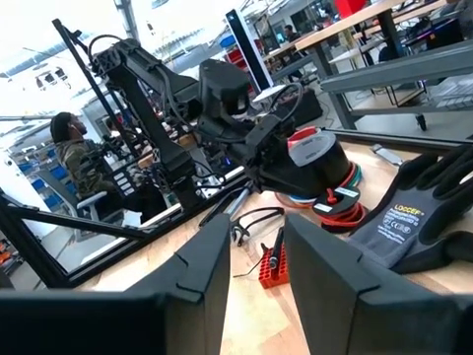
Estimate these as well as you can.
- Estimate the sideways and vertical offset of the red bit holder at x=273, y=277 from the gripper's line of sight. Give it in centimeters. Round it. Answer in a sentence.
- To point right at the red bit holder at x=273, y=277, I need to shift 5 centimetres right and 20 centimetres down.
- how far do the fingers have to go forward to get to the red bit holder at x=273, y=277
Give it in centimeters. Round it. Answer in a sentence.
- Only counting the approach direction, the red bit holder at x=273, y=277 is forward of the fingertip plane by 23 centimetres.
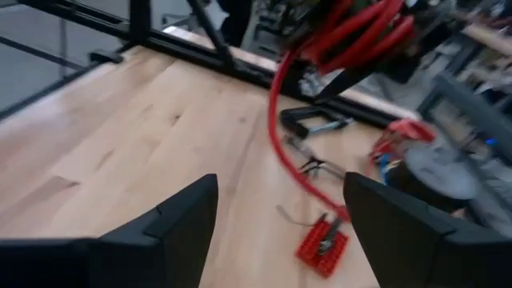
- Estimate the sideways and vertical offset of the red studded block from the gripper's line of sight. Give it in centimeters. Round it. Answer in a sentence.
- To point right at the red studded block, I need to shift 7 centimetres right and 18 centimetres down.
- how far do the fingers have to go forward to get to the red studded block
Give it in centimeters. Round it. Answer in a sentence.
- Only counting the approach direction, the red studded block is forward of the fingertip plane by 13 centimetres.
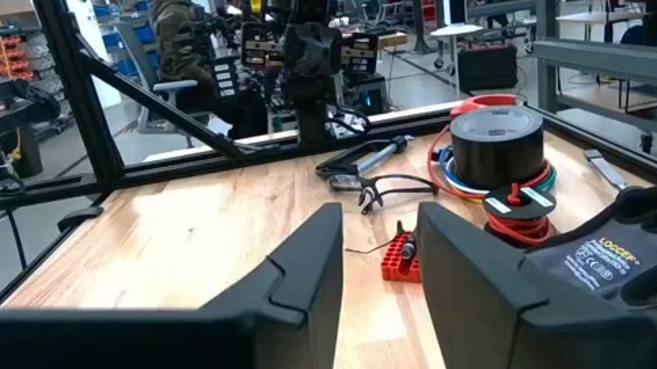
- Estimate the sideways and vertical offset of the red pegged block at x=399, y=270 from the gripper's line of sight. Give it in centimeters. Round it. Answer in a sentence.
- To point right at the red pegged block at x=399, y=270, I need to shift 5 centimetres right and 18 centimetres down.
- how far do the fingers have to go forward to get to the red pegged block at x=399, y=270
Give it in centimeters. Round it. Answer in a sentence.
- Only counting the approach direction, the red pegged block at x=399, y=270 is forward of the fingertip plane by 23 centimetres.
